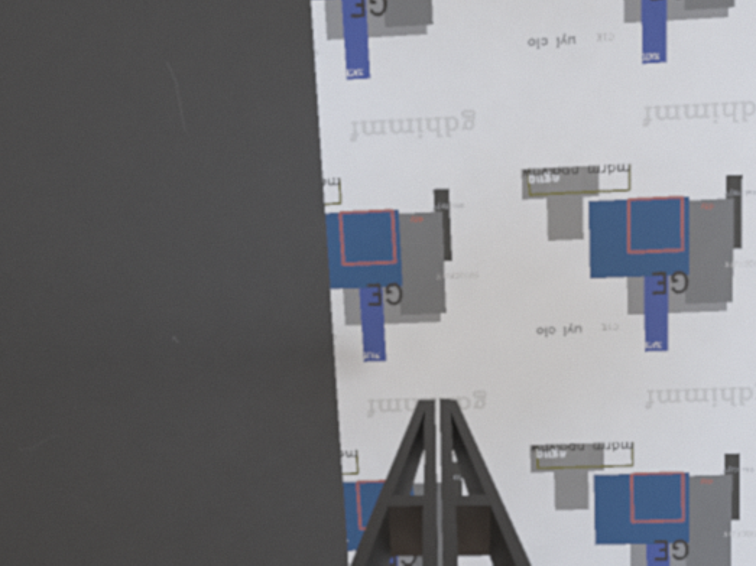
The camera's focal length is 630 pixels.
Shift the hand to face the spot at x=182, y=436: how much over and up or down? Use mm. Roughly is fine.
left: 66 mm, down: 24 mm

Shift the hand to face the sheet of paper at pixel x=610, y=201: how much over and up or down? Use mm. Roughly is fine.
right: 42 mm, up: 38 mm

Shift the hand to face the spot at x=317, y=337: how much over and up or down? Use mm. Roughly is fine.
left: 31 mm, up: 3 mm

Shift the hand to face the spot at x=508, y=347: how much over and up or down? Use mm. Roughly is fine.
right: 18 mm, up: 2 mm

